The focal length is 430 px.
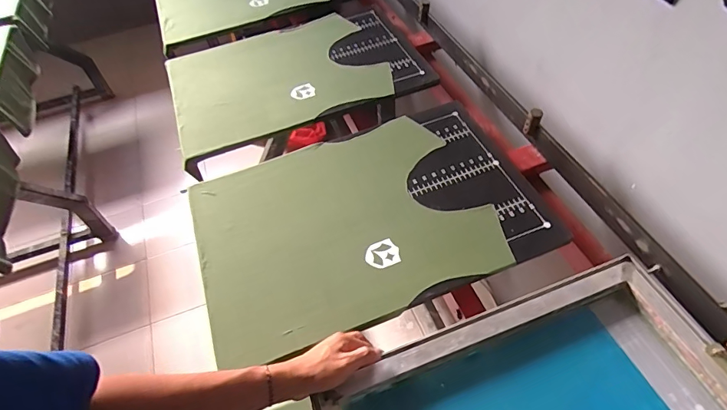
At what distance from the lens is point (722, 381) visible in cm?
54.5

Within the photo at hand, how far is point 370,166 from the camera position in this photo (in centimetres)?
84.9

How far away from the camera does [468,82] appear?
1178 millimetres

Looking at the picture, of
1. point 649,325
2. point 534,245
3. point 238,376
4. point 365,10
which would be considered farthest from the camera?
point 365,10

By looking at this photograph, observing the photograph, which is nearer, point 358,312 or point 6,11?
point 358,312

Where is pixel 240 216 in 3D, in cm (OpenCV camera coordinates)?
(-23.4, 2.1, 81.2)

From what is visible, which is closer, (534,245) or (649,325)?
(649,325)

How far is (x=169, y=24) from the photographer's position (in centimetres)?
139.9

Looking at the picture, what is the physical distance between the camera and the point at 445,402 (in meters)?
0.560

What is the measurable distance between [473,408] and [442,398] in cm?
4.1

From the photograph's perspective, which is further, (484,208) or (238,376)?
(484,208)

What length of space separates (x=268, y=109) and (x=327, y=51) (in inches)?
10.89

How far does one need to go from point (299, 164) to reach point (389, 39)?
0.507 metres

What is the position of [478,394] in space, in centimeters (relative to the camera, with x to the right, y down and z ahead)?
(15.2, 24.9, 56.4)

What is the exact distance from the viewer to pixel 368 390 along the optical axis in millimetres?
574

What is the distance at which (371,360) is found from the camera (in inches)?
21.65

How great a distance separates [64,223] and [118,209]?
0.781 ft

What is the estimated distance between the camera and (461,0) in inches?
47.71

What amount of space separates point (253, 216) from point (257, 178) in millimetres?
94

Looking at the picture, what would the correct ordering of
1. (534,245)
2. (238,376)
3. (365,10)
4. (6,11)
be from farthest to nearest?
(6,11) > (365,10) > (534,245) > (238,376)

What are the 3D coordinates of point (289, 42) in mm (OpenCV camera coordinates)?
(-213, -468, 1234)

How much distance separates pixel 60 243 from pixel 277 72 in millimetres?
1578

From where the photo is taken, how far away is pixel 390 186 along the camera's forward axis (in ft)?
2.679
